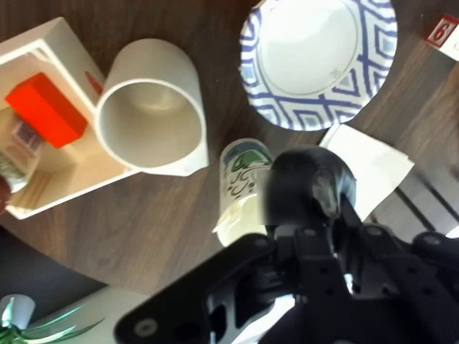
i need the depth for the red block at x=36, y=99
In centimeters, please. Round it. Depth: 30 cm.
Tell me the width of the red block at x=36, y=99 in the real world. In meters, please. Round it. roughly 0.04 m
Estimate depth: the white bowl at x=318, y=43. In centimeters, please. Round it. About 34 cm from the camera.
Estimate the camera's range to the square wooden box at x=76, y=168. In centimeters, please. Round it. I'd say 36 cm.
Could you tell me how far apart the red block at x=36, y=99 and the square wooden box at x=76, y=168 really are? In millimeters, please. Best guess: 88 mm.
